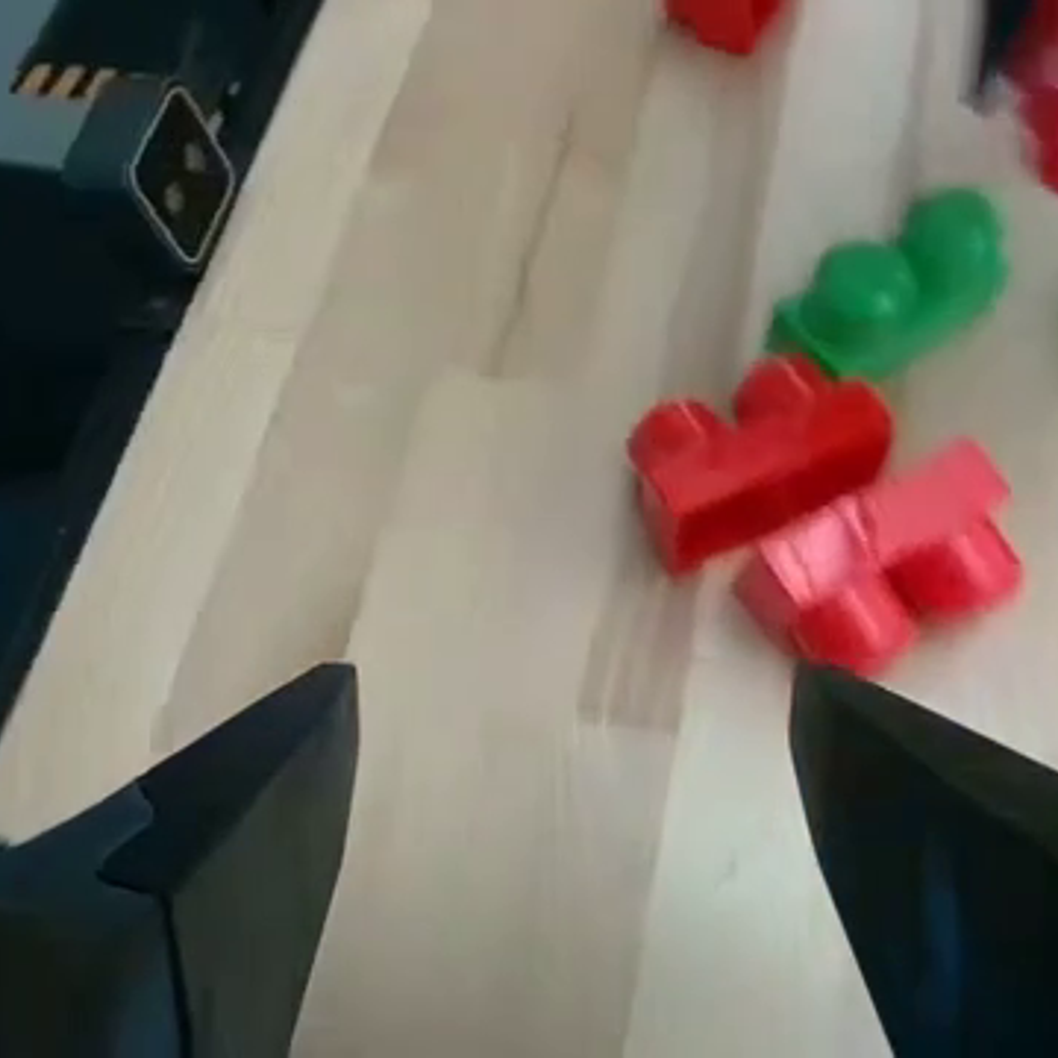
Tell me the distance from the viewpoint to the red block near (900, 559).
23 cm
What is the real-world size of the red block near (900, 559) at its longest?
6 cm
